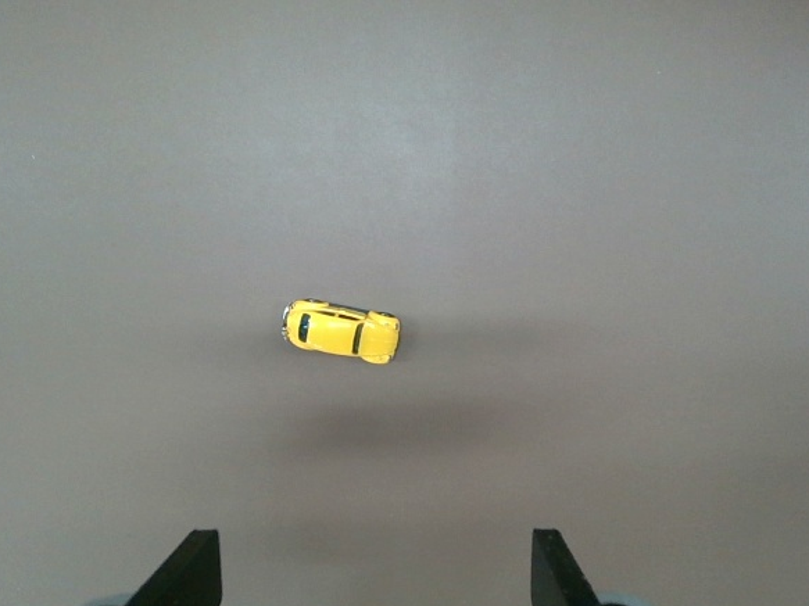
Along the tool's pointing axis, how far past the tip is the yellow beetle car at pixel (325,326), in cm? 32.9
What's the vertical misalignment between the gripper heading and the yellow beetle car at pixel (325,326), seen in the wrist cam, in cm? up by 4.5
Do we move right or left to line up with the yellow beetle car at pixel (325,326)? left
